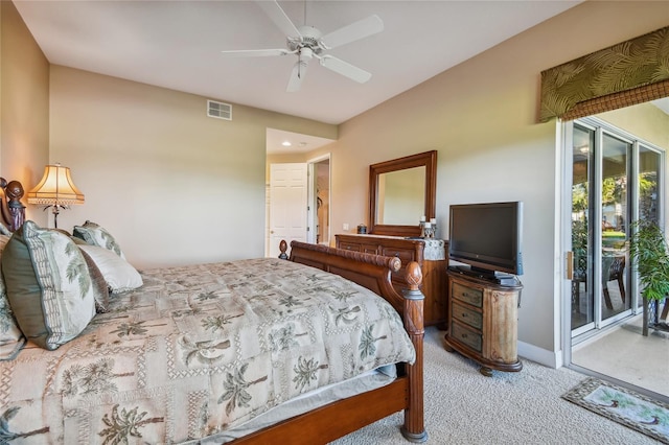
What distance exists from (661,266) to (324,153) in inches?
183

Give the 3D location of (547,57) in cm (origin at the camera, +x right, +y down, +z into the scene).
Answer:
(178, -138, 241)

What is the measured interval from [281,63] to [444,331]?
11.2 feet

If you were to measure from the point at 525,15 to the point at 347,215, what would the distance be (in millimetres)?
3291

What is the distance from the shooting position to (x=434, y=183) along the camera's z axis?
3.35 meters

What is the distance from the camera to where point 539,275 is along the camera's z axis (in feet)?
8.13

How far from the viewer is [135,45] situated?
2.79m

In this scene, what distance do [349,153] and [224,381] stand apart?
14.0 feet

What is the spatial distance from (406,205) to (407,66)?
1.62 meters

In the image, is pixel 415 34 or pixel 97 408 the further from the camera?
pixel 415 34

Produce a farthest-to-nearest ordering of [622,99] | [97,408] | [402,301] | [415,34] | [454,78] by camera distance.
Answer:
[454,78], [415,34], [622,99], [402,301], [97,408]

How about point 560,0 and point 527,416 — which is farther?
point 560,0

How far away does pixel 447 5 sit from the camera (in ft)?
7.25

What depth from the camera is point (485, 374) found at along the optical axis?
88.7 inches

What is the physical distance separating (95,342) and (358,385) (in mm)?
1136

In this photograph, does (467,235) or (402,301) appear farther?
(467,235)

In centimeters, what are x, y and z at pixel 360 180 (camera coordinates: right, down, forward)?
(41, -68, 463)

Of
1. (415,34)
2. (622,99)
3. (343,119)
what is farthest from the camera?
(343,119)

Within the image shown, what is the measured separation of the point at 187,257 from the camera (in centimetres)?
387

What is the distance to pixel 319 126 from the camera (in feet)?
16.4

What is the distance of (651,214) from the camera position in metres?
3.21

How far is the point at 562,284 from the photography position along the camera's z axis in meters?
2.42

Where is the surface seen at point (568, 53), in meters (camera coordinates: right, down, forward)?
(1.86, -1.34, 2.29)
